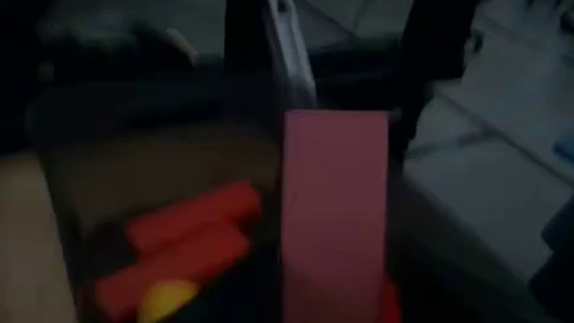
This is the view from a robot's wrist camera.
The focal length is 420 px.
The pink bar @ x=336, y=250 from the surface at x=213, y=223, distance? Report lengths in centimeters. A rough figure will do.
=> 13 cm.
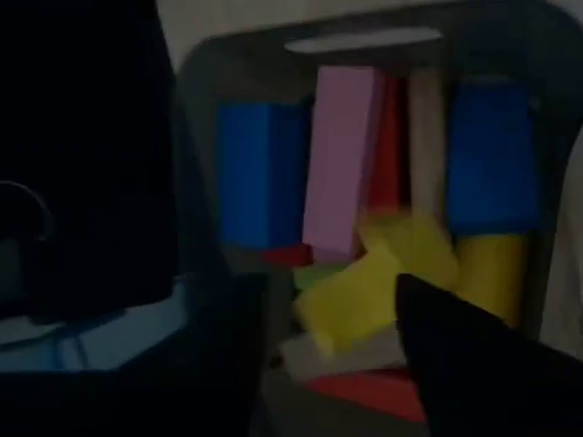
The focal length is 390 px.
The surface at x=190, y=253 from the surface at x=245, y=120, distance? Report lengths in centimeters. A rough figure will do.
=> 7 cm.
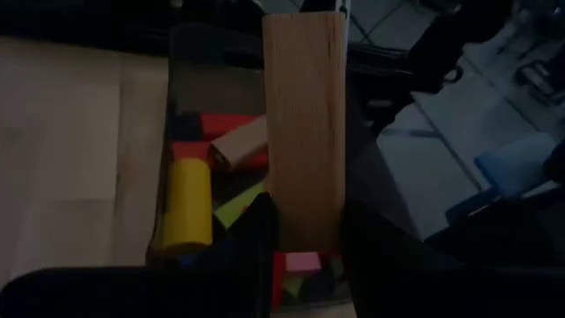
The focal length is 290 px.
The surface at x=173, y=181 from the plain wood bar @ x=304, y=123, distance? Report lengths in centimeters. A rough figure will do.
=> 13 cm.
